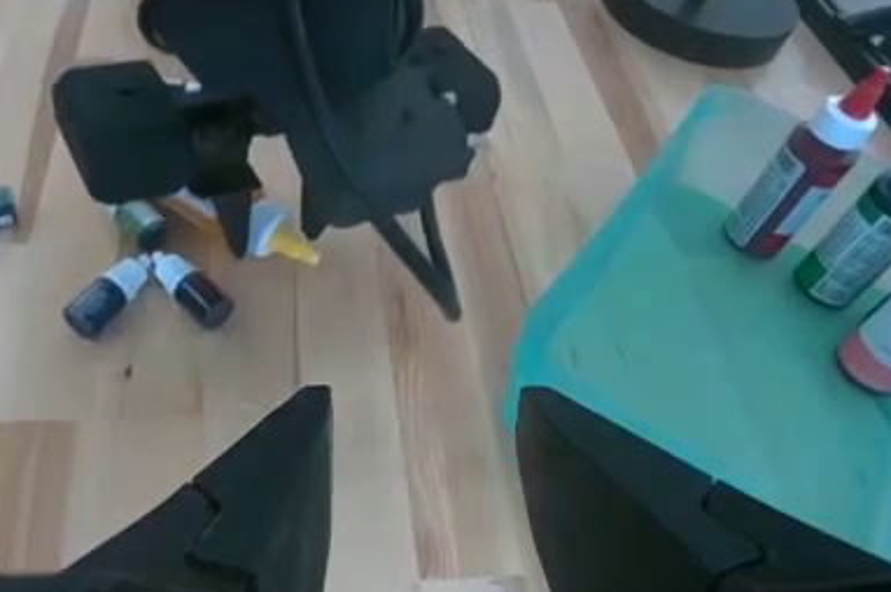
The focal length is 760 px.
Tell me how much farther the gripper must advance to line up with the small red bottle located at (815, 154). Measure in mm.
292
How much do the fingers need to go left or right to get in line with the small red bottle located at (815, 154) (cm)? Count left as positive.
-22.7
